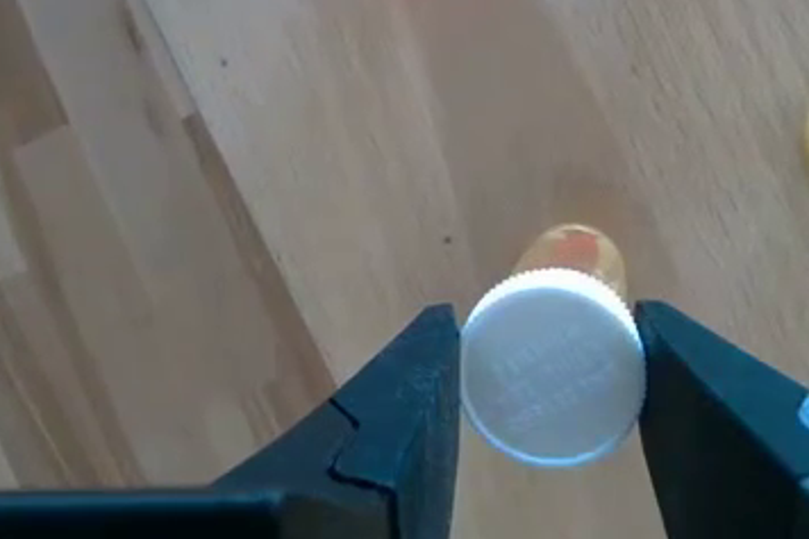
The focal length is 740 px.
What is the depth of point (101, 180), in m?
0.314
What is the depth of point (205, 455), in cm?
31.9
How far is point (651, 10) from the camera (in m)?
0.164
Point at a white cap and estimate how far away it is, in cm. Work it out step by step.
Position in the image: (551, 335)
Endpoints: (553, 269), (553, 465)
Apparent span = 465 - 269 = 196 px
Actual span ≈ 2.7 cm
Depth = focal length · actual span / apparent span = 740 · 2.7 / 196 = 10.2 cm
